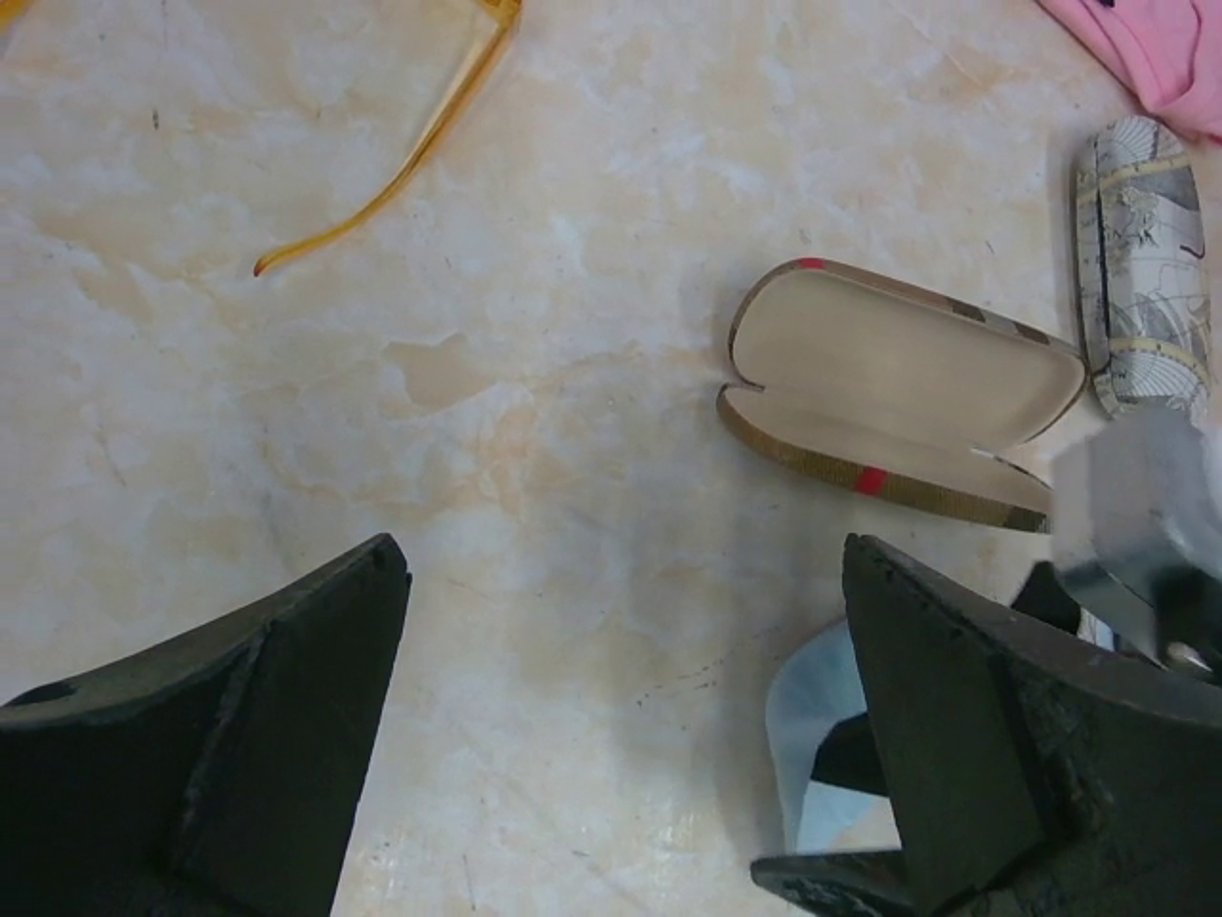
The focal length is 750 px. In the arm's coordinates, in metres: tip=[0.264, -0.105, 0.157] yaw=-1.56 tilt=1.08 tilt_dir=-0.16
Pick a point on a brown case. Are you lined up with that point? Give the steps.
Brown case: pixel (884, 386)
Spot straight below the gripper: (517, 578)
Gap right in the picture ≈ 0.159 m
Gap up in the picture ≈ 0.083 m
Picture right, in the arm's axes = (cos(yaw), sin(yaw)) = (cos(-1.56), sin(-1.56)) = (0.011, -1.000)
Picture up, in the arm's axes = (-sin(yaw), cos(yaw)) = (1.000, 0.011)
Move = gap right × picture right + gap up × picture up = 0.159 × (0.011, -1.000) + 0.083 × (1.000, 0.011) = (0.085, -0.158) m
Target = tip + move = (0.264, -0.105) + (0.085, -0.158) = (0.349, -0.263) m
Distance to move = √(0.085² + (-0.158)²) = 0.179 m
Lined up (within 0.02 m)? 0.179 ≥ 0.02, so no
